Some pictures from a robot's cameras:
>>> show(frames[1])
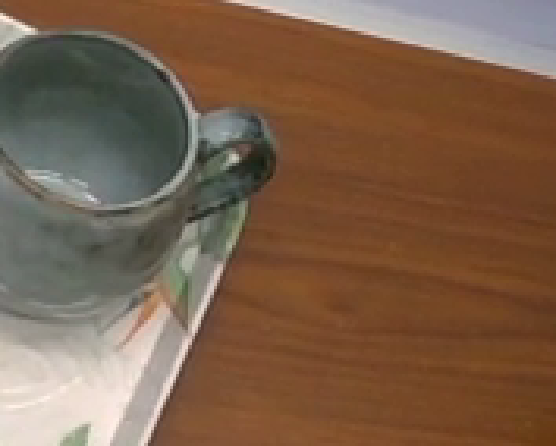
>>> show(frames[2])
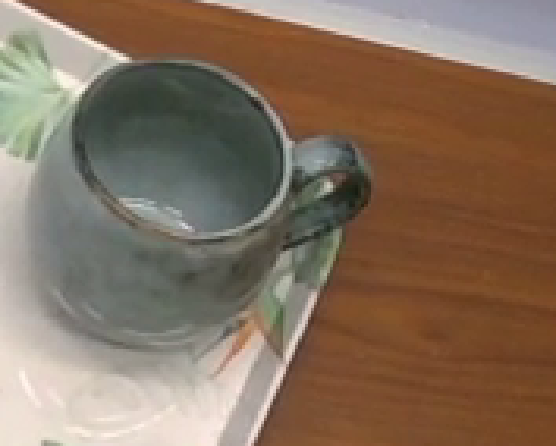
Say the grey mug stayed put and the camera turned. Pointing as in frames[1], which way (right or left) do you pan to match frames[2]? Left
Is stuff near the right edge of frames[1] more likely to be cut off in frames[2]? Yes
